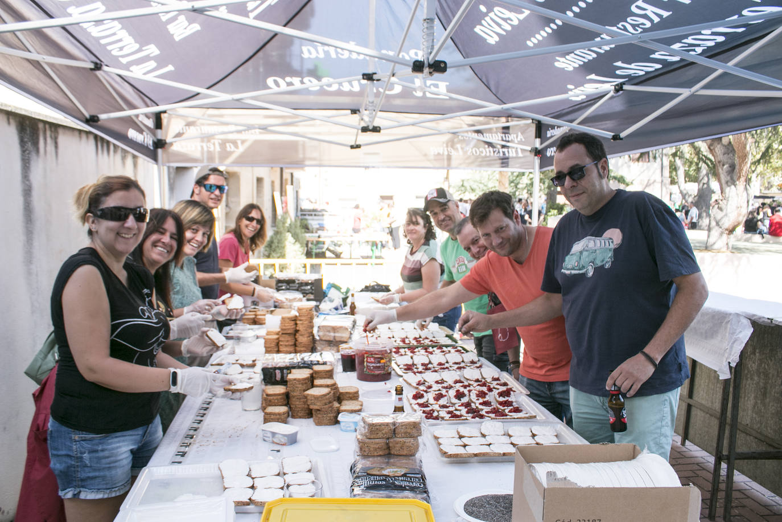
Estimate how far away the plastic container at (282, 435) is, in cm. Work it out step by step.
Endpoints: (260, 429), (297, 436)
True size ≈ 15.9 cm
Size in pixels = sqrt((297 - 260)^2 + (436 - 429)^2) = 38 px
Focal length ≈ 510 px
Depth = focal length * true size / size in pixels = 510 * 15.9 / 38 = 213.4 cm
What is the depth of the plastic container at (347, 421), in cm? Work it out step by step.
Endpoints: (337, 418), (360, 418)
True size ≈ 10.5 cm
Size in pixels = 360 - 337 = 23 px
Depth = focal length * true size / size in pixels = 510 * 10.5 / 23 = 232.8 cm
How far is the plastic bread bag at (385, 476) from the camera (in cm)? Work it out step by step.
Endpoints: (351, 474), (426, 480)
True size ≈ 24.5 cm
Size in pixels = sqrt((426 - 351)^2 + (480 - 474)^2) = 75 px
Depth = focal length * true size / size in pixels = 510 * 24.5 / 75 = 166.6 cm
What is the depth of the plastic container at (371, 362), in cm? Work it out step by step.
Endpoints: (374, 339), (374, 381)
True size ≈ 25.2 cm
Size in pixels = 381 - 339 = 42 px
Depth = focal length * true size / size in pixels = 510 * 25.2 / 42 = 306.0 cm
